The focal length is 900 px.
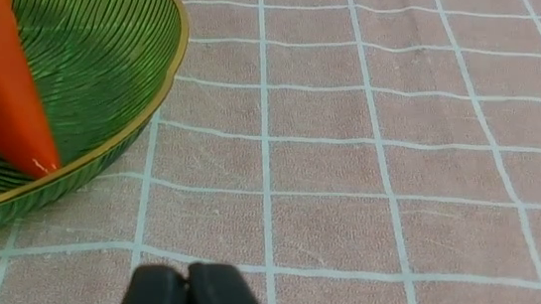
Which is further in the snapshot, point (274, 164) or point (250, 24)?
point (250, 24)

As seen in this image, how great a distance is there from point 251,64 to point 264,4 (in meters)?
0.06

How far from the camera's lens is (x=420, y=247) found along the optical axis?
35.4 cm

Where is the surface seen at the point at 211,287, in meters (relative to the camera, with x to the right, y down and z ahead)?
(-0.007, 0.016, 0.108)

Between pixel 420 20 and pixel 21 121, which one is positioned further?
pixel 420 20

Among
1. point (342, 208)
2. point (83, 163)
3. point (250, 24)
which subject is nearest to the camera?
point (83, 163)

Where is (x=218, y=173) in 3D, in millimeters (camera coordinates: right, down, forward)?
(-21, 9, 376)

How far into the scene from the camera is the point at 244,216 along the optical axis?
14.04 inches

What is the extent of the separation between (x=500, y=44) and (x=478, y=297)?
0.614ft

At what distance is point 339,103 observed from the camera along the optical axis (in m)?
0.42

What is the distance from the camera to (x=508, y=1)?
521 millimetres

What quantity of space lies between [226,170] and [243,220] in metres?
0.03

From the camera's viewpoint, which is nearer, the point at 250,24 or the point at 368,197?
the point at 368,197

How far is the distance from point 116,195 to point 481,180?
15.2 centimetres

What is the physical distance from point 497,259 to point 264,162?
0.323 ft

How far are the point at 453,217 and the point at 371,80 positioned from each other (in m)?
0.10

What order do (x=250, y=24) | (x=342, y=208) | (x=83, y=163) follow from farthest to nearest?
(x=250, y=24), (x=342, y=208), (x=83, y=163)

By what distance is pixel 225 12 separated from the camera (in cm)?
48.8

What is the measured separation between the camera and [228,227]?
350 mm

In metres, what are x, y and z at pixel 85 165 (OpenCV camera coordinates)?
(-0.063, 0.005, 0.306)

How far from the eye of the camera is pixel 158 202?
357 millimetres

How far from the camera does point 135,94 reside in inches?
14.88

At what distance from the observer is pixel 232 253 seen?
1.114ft
